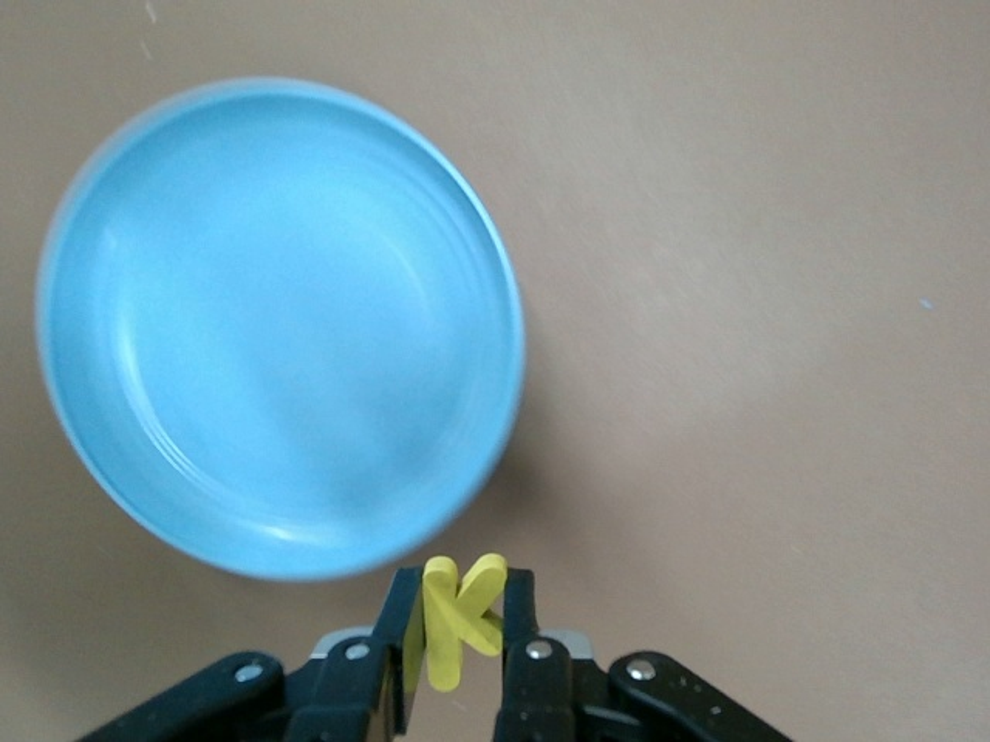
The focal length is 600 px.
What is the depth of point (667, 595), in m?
0.268
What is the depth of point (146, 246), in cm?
25.4
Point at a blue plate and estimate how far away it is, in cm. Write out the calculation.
Pixel: (280, 316)
Endpoints: (70, 435), (492, 224)
Size in the image = sqrt((492 - 70)^2 + (435 - 224)^2) = 472 px
Real size: about 19.5 cm
Distance = focal length * real size / size in the image = 600 * 19.5 / 472 = 24.8 cm
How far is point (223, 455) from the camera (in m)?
0.266
